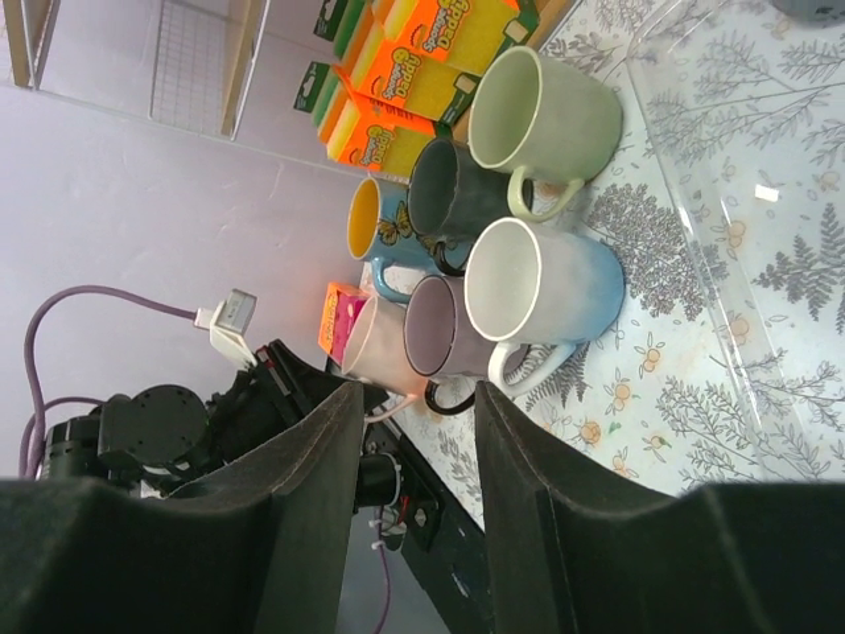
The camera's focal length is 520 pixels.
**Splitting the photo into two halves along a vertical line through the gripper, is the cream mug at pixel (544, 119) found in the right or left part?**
right

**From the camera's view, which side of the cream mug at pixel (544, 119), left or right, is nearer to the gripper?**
left

